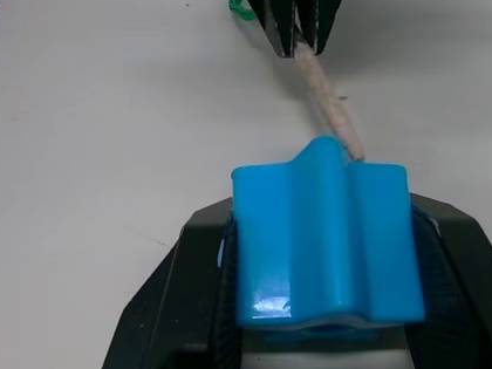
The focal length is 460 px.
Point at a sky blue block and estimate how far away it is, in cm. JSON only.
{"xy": [326, 255], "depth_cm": 6.9}
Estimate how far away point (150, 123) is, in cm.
11.2
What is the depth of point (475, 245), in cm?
7.0
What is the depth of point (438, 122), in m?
0.111
